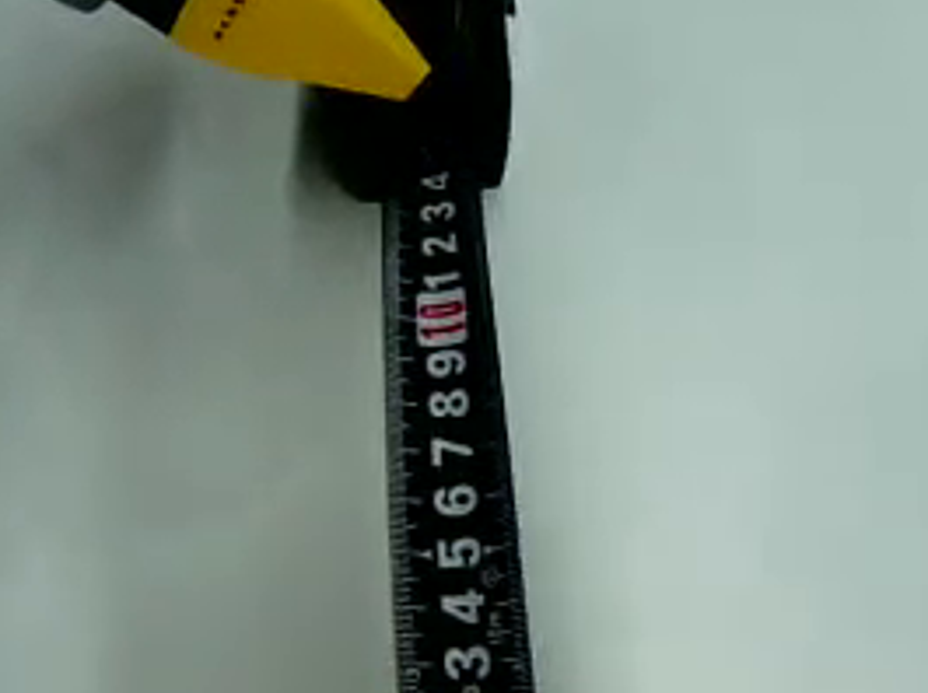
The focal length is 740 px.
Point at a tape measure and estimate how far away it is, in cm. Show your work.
Location: (453, 523)
Edge pixels: (394, 515), (512, 507)
Apparent size = √((512 − 394)² + (515 − 507)²) = 118 px
Physical size ≈ 2.1 cm
Distance = focal length × physical size ÷ apparent size = 740 × 2.1 ÷ 118 = 13.2 cm
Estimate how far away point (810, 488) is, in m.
0.141
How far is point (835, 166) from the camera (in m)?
0.170
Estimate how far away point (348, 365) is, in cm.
16.2
